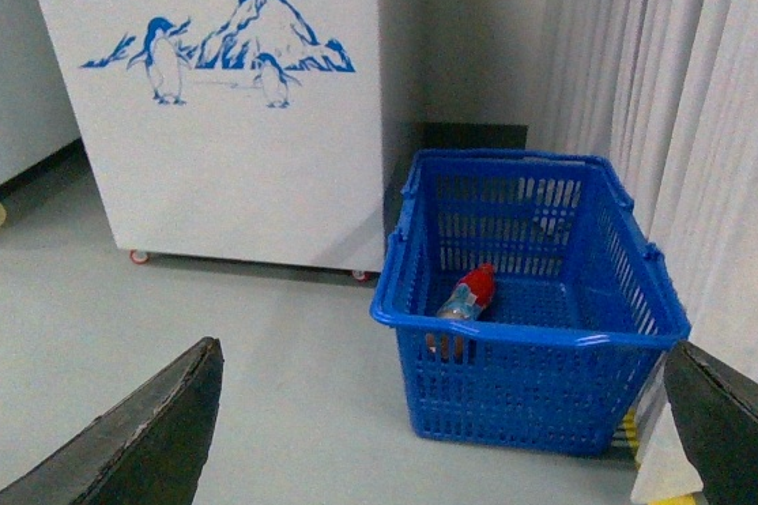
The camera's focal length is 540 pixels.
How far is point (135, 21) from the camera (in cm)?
76.0
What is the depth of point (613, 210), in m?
0.769
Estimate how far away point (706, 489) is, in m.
0.090
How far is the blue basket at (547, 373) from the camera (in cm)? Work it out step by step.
Actual span ≈ 32.6 cm
Opposite edges: (378, 282), (685, 316)
Span in the image = √((685 - 378)² + (316 - 282)²) = 309 px
Depth = focal length × actual span / span in the image = 540 × 32.6 / 309 = 57.0 cm
